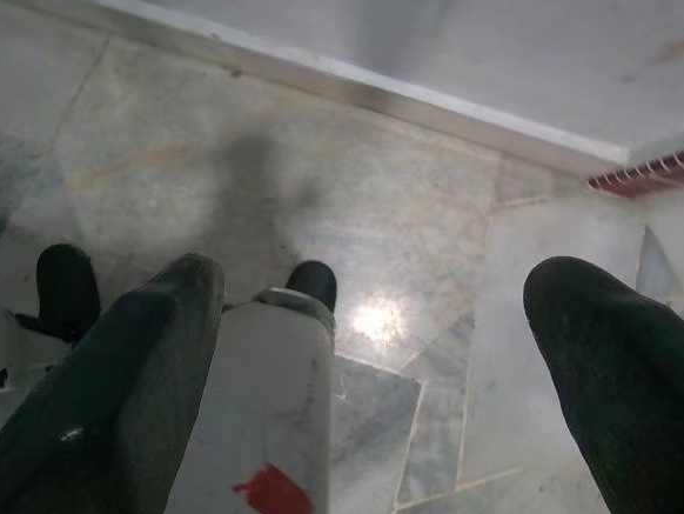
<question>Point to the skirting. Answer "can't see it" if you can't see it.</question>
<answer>(429, 107)</answer>
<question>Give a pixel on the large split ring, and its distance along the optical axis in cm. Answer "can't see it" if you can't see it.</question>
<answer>can't see it</answer>
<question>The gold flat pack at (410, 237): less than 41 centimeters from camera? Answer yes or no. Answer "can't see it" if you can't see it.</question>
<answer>can't see it</answer>
